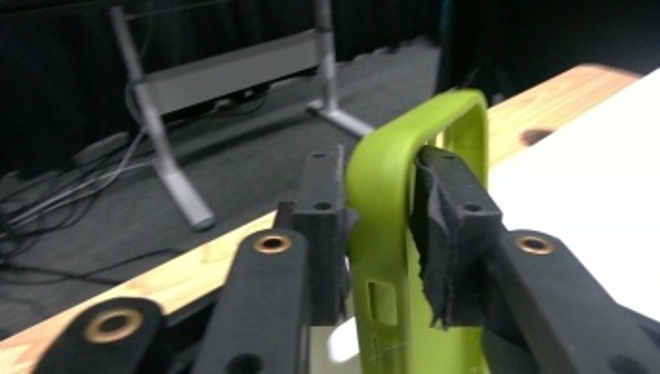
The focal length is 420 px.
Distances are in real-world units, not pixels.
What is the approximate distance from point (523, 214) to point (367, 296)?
25.1 cm

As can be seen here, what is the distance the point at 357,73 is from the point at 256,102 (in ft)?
1.943

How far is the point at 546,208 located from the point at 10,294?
4.682 ft

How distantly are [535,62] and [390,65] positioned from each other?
1086 mm

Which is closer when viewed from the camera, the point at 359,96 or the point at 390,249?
the point at 390,249

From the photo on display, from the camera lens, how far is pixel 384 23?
7.968 feet

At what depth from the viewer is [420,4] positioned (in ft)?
8.251

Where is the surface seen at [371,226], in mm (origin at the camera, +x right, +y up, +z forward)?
(9, -9, 93)

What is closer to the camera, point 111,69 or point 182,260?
point 182,260

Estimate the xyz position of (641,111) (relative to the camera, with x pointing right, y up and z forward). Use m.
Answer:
(0.336, 0.082, 0.428)

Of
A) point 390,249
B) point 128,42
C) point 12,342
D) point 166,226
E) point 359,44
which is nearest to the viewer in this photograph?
point 390,249

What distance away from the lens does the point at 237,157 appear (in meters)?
1.713

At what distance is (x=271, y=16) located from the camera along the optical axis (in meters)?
1.942

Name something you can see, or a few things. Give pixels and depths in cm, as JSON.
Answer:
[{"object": "green phone case", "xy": [403, 285], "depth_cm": 9.4}]

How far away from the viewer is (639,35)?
3.592 ft

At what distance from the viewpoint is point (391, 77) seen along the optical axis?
2.246 metres

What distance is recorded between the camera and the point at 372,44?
2.458 metres

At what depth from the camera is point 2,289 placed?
1.226 meters
